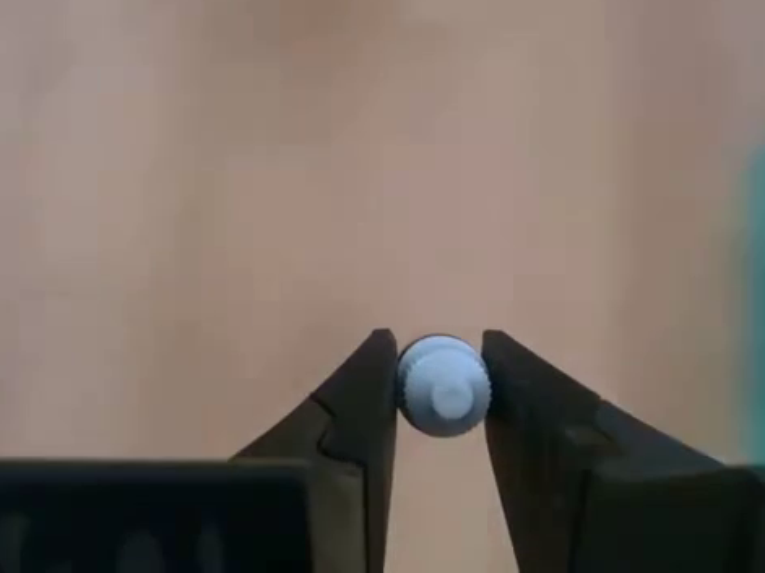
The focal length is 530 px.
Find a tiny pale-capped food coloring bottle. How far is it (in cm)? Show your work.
Position in the image: (439, 383)
Endpoints: (444, 336), (444, 437)
Span in the image = 437 - 336 = 101 px
Actual span ≈ 1.8 cm
Depth = focal length * actual span / span in the image = 530 * 1.8 / 101 = 9.4 cm
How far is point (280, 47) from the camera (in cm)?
21.8
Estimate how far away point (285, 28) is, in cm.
21.9
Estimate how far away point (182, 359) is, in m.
0.198
